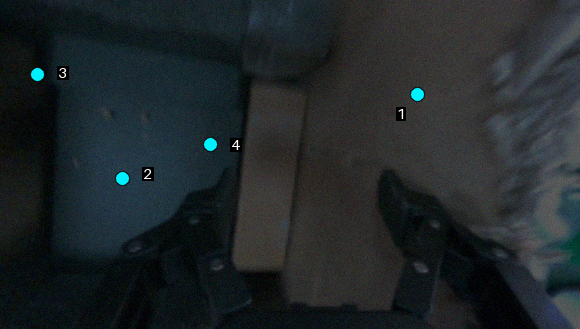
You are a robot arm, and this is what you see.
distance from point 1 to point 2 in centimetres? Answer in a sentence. The Euclidean distance from point 1 to point 2 measures 29.8 cm.
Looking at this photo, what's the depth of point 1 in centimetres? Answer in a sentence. The depth of point 1 is 15.4 cm.
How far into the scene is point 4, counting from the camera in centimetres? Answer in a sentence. The range from the camera to point 4 is 32.8 cm.
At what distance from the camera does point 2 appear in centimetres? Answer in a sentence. The depth of point 2 is 31.6 cm.
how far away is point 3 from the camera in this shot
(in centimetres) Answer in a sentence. Point 3 sits 27.2 cm from the camera.
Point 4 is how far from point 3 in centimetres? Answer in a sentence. The real-world distance between point 3 and point 4 is approximately 16.7 cm.
